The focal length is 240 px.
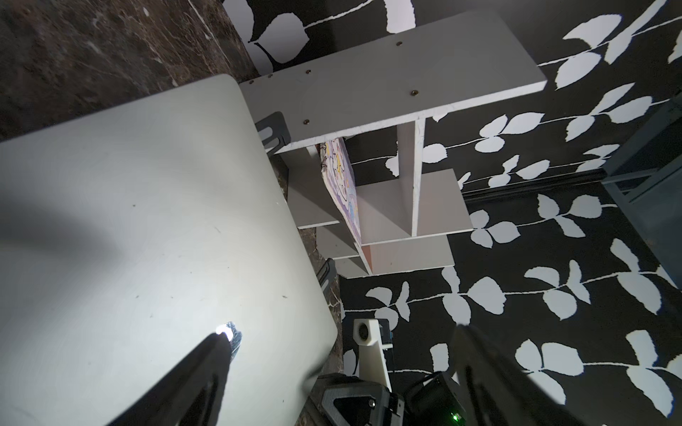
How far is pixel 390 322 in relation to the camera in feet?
2.625

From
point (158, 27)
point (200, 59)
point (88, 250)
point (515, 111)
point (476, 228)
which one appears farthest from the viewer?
point (476, 228)

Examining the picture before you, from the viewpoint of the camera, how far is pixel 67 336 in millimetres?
98

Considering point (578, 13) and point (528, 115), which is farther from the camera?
point (528, 115)

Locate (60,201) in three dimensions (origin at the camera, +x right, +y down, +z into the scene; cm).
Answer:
(-11.4, -0.2, 9.9)

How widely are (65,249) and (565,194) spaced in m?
1.180

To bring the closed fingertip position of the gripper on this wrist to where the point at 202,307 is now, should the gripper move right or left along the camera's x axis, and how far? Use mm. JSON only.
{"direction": "left", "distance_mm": 78}

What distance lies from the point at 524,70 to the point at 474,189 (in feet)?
2.376

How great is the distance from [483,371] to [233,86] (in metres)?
0.200

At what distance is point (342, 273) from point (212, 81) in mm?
690

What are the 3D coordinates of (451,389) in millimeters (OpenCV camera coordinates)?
(142, 208, 290)

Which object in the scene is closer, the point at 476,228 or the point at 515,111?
the point at 515,111

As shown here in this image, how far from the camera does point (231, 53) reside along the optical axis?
36.9 cm

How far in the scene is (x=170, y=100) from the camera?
13.2cm

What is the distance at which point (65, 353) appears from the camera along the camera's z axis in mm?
97

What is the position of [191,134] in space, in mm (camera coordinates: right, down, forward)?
(-85, -40, 142)

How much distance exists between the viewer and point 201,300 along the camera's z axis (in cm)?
14.1

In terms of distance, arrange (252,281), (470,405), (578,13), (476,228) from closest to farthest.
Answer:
(470,405) → (252,281) → (578,13) → (476,228)

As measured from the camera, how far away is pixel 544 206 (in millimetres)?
835

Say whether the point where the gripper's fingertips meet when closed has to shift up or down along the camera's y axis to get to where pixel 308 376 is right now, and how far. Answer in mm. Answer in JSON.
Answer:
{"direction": "down", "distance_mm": 107}

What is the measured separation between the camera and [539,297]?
721mm

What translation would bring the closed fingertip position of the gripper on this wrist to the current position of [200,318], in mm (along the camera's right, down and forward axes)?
(-79, 11, 44)

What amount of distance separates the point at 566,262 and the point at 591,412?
1.178 ft

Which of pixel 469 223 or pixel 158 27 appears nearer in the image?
pixel 158 27

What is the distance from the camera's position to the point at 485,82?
0.802 feet

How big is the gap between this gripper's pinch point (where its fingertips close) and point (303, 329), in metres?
0.148

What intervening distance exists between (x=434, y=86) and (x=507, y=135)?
56.6 cm
